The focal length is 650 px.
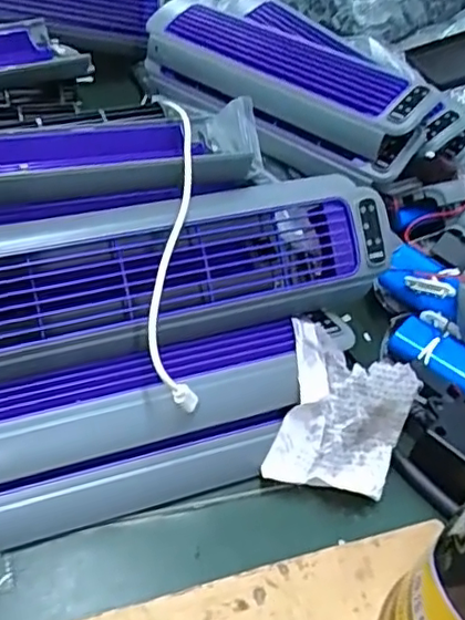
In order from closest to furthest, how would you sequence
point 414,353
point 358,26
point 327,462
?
point 327,462
point 414,353
point 358,26

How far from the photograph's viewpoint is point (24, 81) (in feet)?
1.622

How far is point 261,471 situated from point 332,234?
0.149 metres

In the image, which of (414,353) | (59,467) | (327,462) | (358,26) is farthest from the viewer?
(358,26)

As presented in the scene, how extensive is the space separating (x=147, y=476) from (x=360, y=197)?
0.212 meters

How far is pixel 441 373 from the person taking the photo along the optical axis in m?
0.443

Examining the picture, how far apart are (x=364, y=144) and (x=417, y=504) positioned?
0.891 ft

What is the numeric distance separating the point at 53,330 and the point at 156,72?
0.383 m

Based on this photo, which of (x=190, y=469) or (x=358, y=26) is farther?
(x=358, y=26)

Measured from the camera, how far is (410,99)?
0.507 m

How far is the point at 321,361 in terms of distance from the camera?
0.392 m

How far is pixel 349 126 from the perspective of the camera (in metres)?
0.512

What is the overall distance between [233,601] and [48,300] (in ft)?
0.588

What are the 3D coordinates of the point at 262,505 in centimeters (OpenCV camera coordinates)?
(1.7, 11.1, 37.6)

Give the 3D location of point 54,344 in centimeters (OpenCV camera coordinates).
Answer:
(-9.4, 1.9, 34.1)

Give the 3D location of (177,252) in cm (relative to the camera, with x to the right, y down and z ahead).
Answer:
(-3.1, -3.2, 36.1)

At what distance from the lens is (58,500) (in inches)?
13.26

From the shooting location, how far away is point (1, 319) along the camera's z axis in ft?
1.074

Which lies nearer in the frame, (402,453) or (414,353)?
(402,453)

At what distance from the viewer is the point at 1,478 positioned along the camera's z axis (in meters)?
0.324

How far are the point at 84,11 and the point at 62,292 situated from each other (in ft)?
1.356

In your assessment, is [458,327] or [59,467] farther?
[458,327]

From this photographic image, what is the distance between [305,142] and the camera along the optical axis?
544mm
